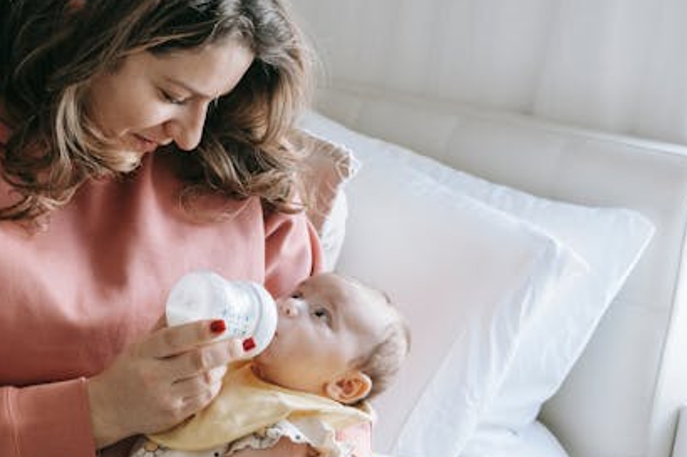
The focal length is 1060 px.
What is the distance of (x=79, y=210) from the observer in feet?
3.88

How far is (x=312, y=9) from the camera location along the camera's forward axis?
2.34m

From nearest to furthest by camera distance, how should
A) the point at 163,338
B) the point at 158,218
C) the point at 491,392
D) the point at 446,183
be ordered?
the point at 163,338
the point at 158,218
the point at 491,392
the point at 446,183

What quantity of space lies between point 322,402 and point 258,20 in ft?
1.36

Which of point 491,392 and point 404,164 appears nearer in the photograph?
point 491,392

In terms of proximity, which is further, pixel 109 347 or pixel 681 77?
pixel 681 77

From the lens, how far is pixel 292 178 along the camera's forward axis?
4.40ft

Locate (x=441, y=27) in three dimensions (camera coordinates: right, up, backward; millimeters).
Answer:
(183, 380, -2059)

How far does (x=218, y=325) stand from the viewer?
1007mm

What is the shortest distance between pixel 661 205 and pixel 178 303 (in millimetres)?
866

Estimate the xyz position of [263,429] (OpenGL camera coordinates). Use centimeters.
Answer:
(-8, -21, -110)

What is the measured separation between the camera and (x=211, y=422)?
43.1 inches

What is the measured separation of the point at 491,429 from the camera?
63.5 inches

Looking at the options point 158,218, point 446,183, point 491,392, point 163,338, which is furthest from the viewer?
point 446,183

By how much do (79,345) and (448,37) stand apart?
1140 millimetres

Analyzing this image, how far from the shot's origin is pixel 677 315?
5.32ft

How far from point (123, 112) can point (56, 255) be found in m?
0.17

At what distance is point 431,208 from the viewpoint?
5.30ft

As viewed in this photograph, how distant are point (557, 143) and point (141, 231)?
2.69ft

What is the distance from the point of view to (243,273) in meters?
1.31

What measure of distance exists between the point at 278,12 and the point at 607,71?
81cm

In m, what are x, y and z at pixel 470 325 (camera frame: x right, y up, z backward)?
(0.17, -0.13, -1.48)

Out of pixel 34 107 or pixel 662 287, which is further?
pixel 662 287
